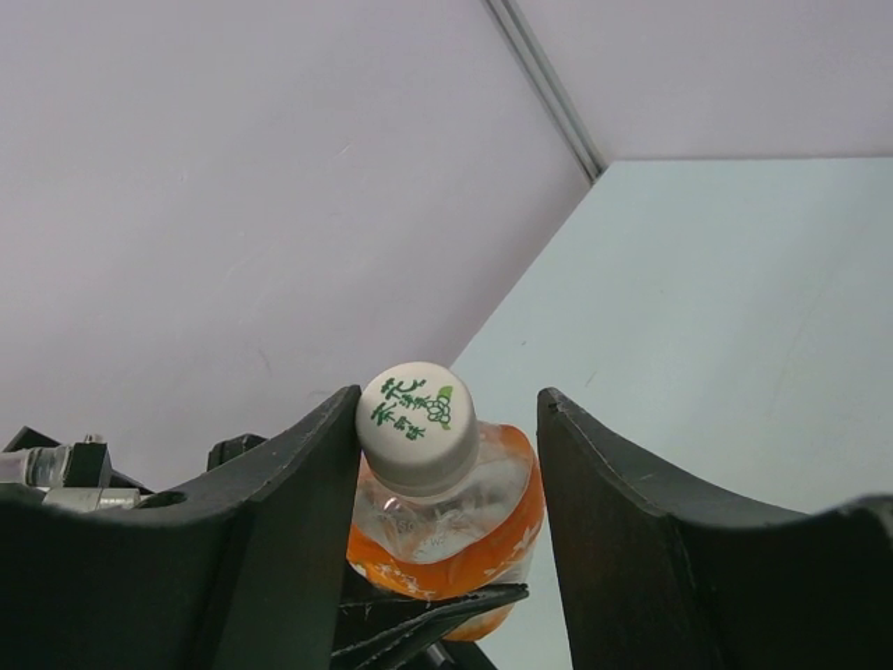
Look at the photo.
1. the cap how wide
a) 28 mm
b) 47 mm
a)
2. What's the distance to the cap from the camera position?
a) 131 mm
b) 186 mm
a)
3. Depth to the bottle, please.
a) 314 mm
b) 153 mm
b)
